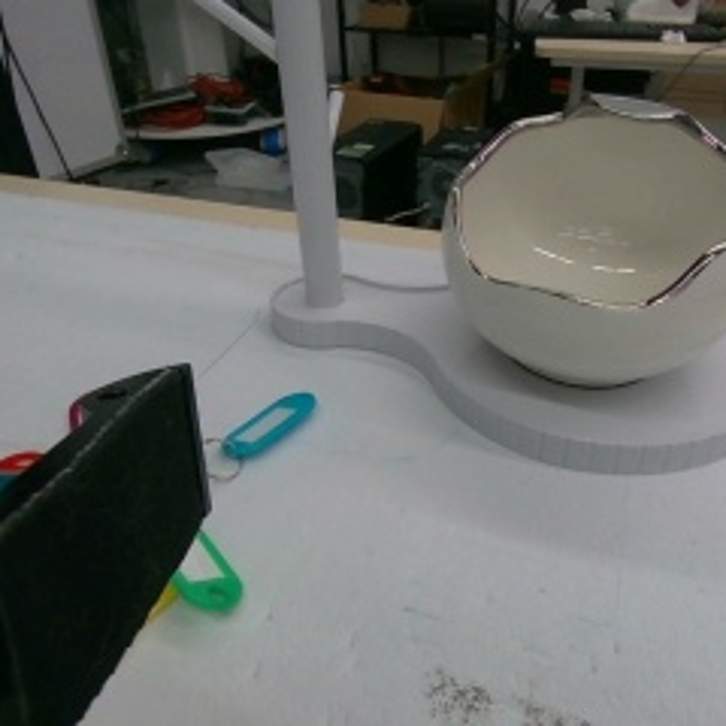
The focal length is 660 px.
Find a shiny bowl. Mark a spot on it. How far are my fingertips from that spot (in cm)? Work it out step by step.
Where the fingertips would meet: pixel (496, 400), depth ≈ 11.2 cm
Shiny bowl: pixel (606, 216), depth ≈ 31.9 cm
Ahead = object depth − fingertip depth = 31.9 − 11.2 = 20.7 cm
Right of the fingertips ≈ 7.0 cm
Down from the fingertips ≈ -7.7 cm
Straight-line distance = √(ahead² + right² + down²) = √(20.7² + 7.0² + (-7.7)²) = 23.2 cm
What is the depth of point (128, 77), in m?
2.533
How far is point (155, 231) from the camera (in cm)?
45.9
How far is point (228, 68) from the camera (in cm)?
285.7
